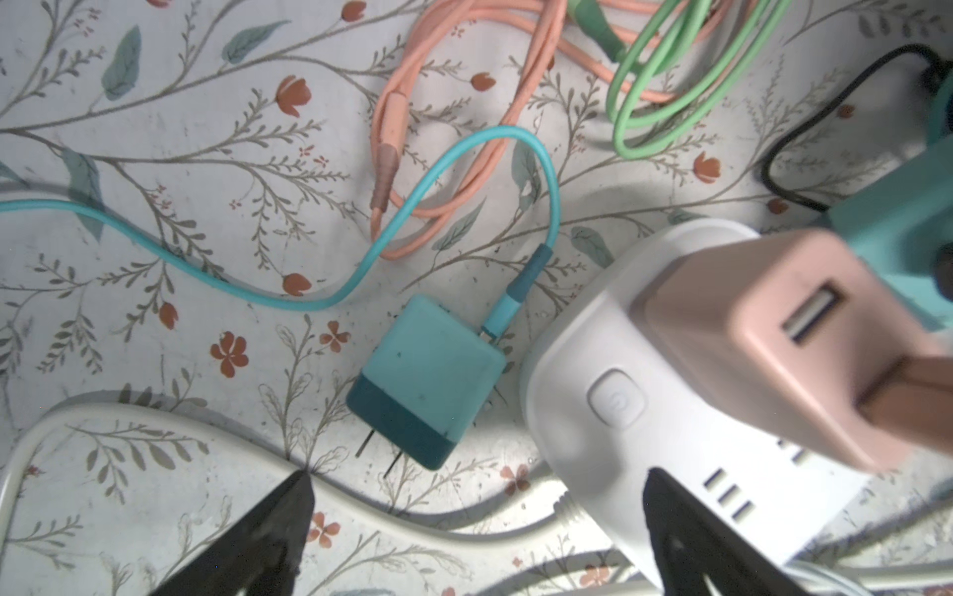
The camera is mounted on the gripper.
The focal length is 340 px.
Query: From the hand camera, give the white power strip at x=617, y=418's vertical offset from the gripper centerline. Use metres. Answer in a sentence.
Result: Nudge it 0.008 m up.
Query: What is the lateral distance, with direction, from the gripper tips to the white power strip at x=617, y=418? Use metres. Tell me briefly.
Result: Around 0.045 m right.
Query: Which way should I jog the tool to line it up with the teal plug at x=432, y=373, left or right? Answer in a sentence.
Result: Pretty sure it's left.
